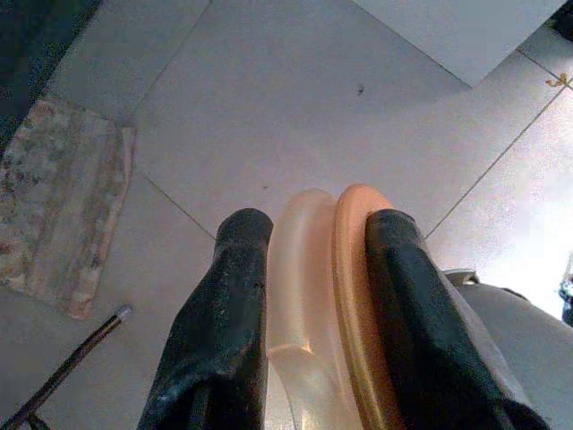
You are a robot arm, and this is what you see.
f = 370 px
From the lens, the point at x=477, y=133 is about 60.1 cm away.
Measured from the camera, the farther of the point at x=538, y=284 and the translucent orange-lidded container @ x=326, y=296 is the point at x=538, y=284.
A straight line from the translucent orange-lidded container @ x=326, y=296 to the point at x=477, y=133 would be 62.5 cm long.
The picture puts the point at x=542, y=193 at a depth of 58.4 cm.
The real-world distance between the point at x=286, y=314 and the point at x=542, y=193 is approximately 65.7 cm.
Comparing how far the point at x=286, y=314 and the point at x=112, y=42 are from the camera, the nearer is the point at x=286, y=314.
